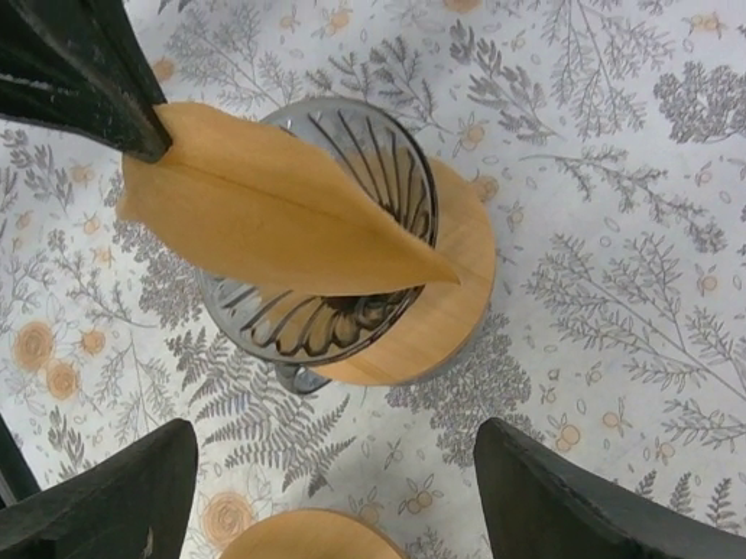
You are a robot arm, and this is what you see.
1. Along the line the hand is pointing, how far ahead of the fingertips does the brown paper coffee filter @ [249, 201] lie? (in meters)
0.095 meters
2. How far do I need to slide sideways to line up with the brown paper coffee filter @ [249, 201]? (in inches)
left 1.2 inches
